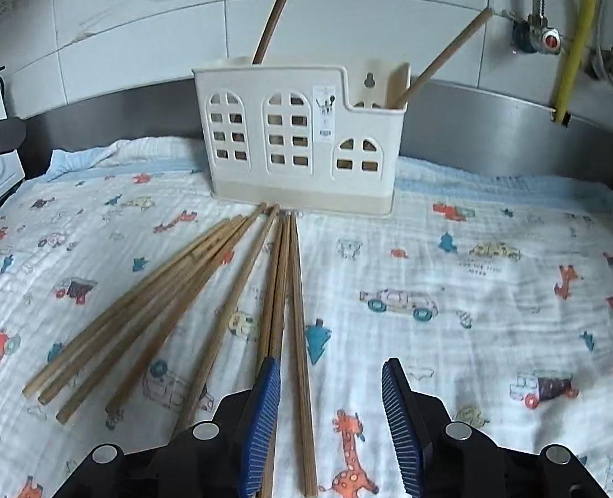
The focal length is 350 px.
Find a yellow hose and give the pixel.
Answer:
(589, 13)

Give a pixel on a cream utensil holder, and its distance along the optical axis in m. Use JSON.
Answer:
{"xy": [302, 136], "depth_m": 0.289}

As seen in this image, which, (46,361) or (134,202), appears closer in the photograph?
(46,361)

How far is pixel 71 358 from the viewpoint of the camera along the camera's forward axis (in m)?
0.200

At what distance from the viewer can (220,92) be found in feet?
0.932

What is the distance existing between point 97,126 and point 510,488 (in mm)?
628

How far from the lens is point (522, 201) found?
0.356m

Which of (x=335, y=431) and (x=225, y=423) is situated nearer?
(x=225, y=423)

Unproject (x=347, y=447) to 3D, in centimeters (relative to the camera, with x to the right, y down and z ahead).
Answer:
(2.0, 10.2, 15.6)

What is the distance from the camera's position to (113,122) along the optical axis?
0.461 meters

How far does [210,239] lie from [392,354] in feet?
0.599

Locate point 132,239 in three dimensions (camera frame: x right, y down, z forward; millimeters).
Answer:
(-171, -12, 309)

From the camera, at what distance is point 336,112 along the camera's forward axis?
268 mm

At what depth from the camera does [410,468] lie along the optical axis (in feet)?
0.229

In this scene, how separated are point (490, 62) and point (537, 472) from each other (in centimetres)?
45.5

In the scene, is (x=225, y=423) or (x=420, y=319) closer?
(x=225, y=423)

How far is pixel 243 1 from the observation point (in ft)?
1.179

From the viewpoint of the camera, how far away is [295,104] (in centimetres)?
27.1

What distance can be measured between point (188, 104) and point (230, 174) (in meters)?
0.179
